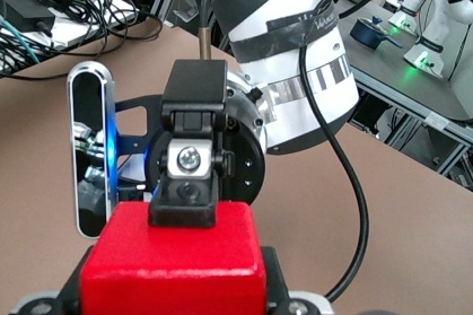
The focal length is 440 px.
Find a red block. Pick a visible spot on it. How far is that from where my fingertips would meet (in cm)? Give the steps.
Where the fingertips would meet: at (180, 269), depth ~ 16.4 cm
Red block: at (175, 296), depth ~ 10.9 cm
Forward = object depth - fingertip depth = 10.9 - 16.4 = -5.5 cm
Right of the fingertips ~ 0.2 cm
Down from the fingertips ~ -1.4 cm
Total distance = sqrt(forward**2 + right**2 + down**2) = sqrt((-5.5)**2 + 0.2**2 + (-1.4)**2) = 5.7 cm
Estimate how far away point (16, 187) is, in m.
0.56
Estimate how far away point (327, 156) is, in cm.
101.4
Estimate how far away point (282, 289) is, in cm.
12.8
